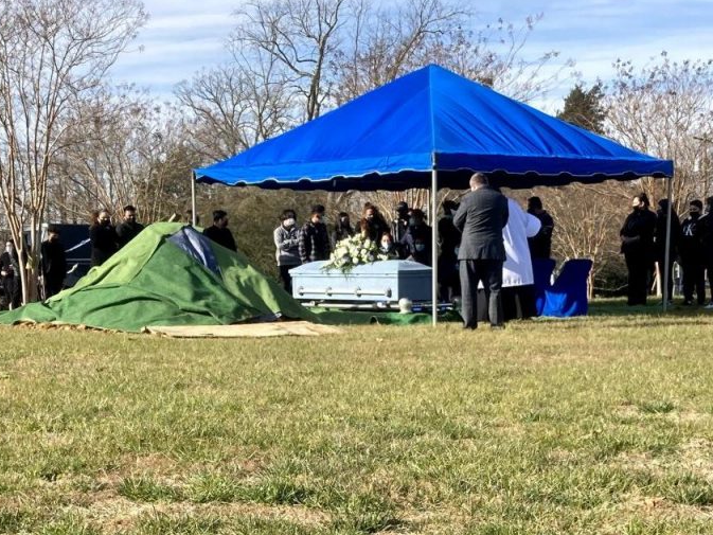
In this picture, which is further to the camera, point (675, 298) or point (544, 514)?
point (675, 298)

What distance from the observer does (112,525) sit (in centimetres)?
359

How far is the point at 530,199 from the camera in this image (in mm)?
14643

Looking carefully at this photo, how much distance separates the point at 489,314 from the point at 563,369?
363 cm

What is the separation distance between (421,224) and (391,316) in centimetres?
239

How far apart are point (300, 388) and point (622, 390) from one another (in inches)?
82.7

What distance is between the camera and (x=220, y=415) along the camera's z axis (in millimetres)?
5594

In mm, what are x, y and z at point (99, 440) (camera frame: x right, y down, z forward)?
(-1257, 843, 4972)

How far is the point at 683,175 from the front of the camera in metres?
30.5

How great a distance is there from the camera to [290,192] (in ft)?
96.9

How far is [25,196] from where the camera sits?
82.2 feet

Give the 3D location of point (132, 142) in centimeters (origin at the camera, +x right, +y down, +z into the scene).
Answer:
(-751, -421, 3397)

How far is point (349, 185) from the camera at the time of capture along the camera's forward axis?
1899cm

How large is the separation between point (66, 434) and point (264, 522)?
198cm

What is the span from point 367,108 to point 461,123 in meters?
1.82

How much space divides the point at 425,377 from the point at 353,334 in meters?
3.75

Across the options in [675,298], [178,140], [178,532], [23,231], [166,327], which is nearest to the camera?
[178,532]

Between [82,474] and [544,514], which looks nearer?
[544,514]

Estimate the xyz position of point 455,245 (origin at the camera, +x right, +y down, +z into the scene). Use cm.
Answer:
(147, -33, 1489)

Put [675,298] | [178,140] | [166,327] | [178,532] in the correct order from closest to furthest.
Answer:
1. [178,532]
2. [166,327]
3. [675,298]
4. [178,140]

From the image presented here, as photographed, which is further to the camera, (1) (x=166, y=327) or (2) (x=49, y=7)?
(2) (x=49, y=7)

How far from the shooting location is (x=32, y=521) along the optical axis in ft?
11.9

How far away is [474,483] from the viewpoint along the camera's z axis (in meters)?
4.07
